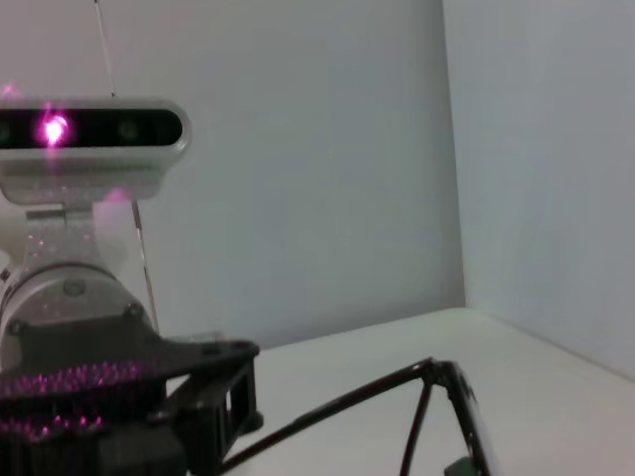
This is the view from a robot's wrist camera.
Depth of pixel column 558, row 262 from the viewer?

About 27.2 inches.

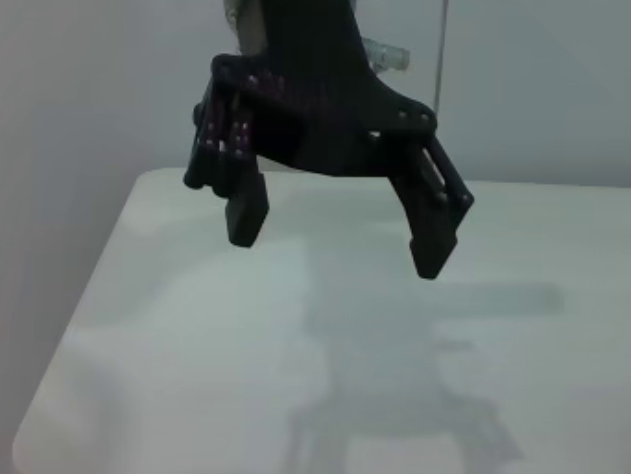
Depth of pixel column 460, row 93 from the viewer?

About 33.0 inches.

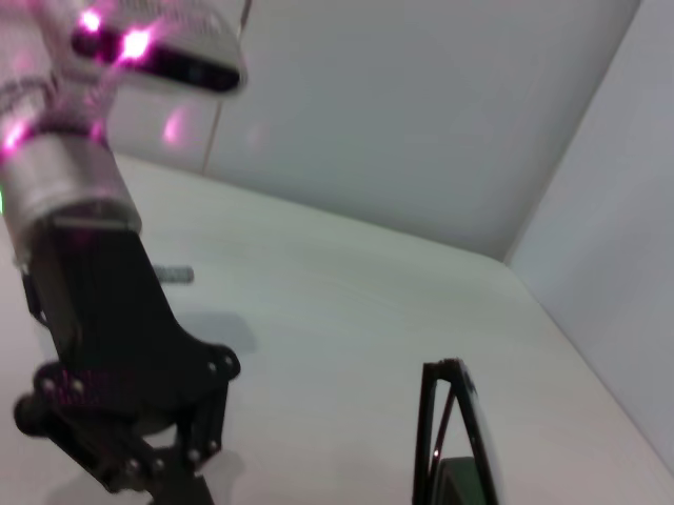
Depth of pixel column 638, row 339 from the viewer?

About 21.7 inches.

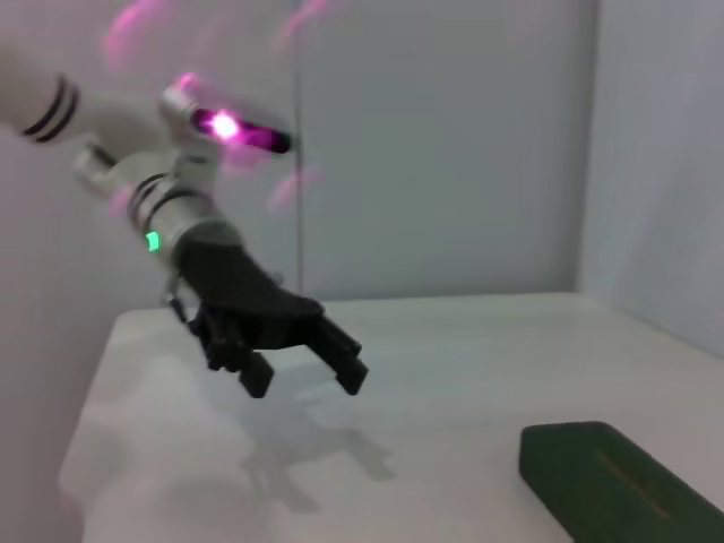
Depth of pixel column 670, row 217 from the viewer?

About 29.2 inches.

